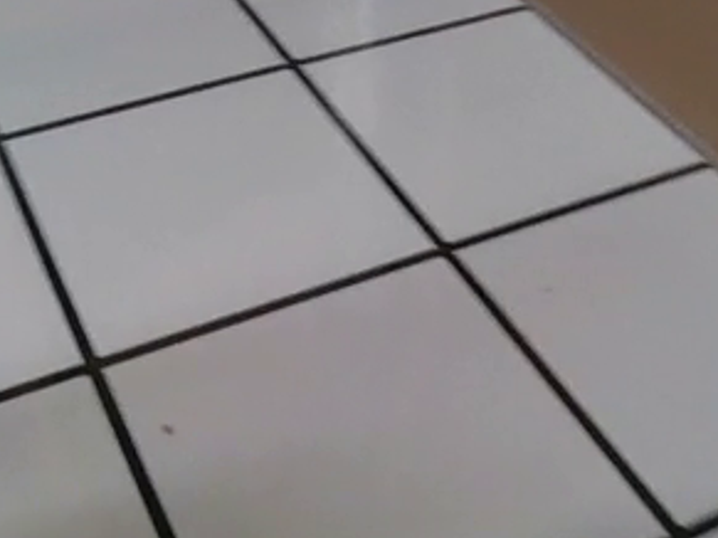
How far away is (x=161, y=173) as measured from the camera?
0.292 metres

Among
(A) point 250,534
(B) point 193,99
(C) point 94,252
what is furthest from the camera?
(B) point 193,99

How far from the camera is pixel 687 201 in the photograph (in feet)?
0.966

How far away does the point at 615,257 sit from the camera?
275 mm

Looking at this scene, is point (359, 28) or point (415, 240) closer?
point (415, 240)

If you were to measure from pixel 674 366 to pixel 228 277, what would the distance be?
0.384 ft

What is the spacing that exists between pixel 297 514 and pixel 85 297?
87 millimetres

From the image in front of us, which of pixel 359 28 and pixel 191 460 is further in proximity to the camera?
pixel 359 28

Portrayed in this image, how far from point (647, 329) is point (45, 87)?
204mm

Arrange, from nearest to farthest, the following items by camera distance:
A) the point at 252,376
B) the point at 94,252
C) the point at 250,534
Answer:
the point at 250,534 < the point at 252,376 < the point at 94,252

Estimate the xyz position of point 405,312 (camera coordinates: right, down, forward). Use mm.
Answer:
(12, 12, 255)

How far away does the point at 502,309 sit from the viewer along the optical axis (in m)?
0.257

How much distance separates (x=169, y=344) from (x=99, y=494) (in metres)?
0.046

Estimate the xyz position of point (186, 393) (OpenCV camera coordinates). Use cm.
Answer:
(-4.2, 3.0, 23.1)

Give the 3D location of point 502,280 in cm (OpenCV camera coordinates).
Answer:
(3.8, 0.3, 26.6)

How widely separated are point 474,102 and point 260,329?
122mm

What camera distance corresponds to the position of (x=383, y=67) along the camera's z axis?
338mm

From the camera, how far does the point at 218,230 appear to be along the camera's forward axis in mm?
275

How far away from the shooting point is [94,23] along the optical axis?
35.1 cm

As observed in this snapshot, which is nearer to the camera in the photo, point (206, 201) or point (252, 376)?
point (252, 376)

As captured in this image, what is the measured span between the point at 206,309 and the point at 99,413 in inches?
1.62

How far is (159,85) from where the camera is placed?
0.325 metres

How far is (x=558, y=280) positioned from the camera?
0.267 meters
